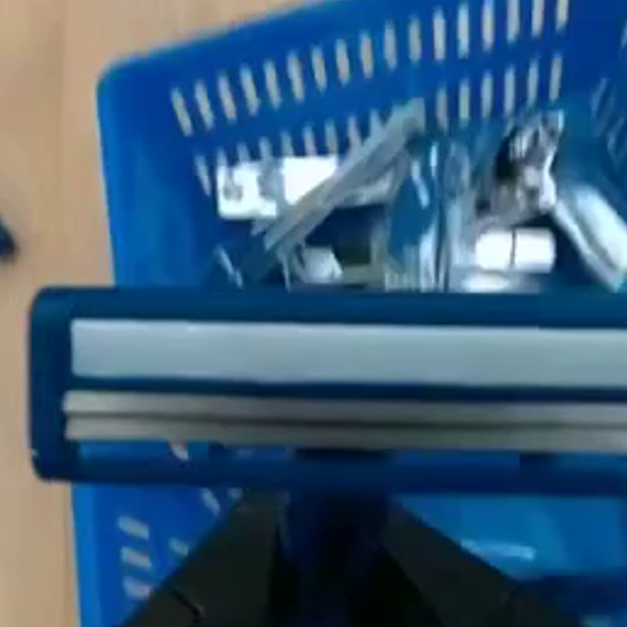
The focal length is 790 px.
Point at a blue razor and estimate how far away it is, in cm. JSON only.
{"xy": [572, 391], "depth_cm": 6.2}
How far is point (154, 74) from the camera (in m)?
0.22
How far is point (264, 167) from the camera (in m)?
0.24
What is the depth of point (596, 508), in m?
0.19
